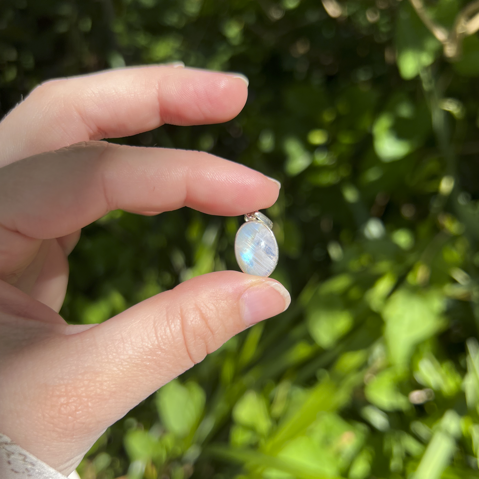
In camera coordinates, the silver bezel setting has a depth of 16.2 centimeters.
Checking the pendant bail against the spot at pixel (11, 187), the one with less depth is the spot at pixel (11, 187).
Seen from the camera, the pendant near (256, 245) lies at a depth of 15.3 centimeters.
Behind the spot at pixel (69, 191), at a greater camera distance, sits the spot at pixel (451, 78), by 3.4 centimeters.
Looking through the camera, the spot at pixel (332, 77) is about 20.9 centimeters away.
